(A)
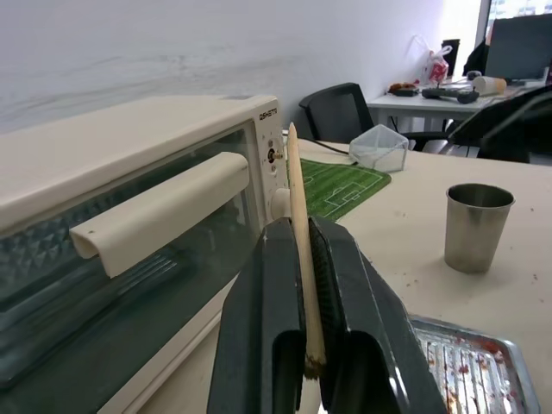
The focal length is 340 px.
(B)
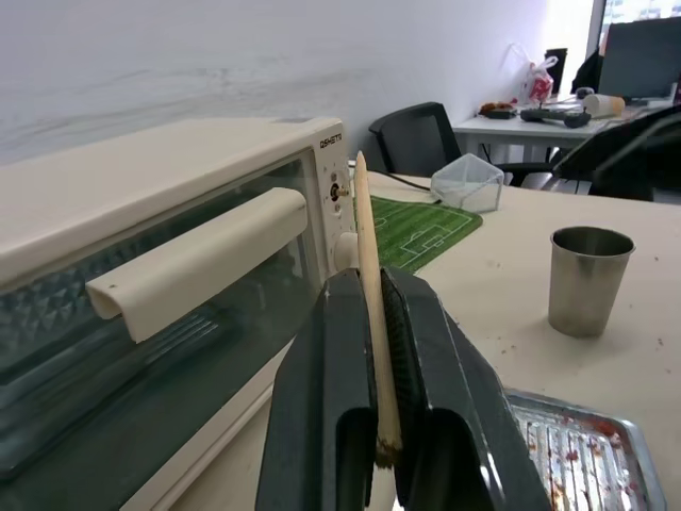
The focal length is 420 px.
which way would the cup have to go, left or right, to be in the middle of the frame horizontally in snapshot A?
Left.
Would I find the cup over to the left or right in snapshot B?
Right.
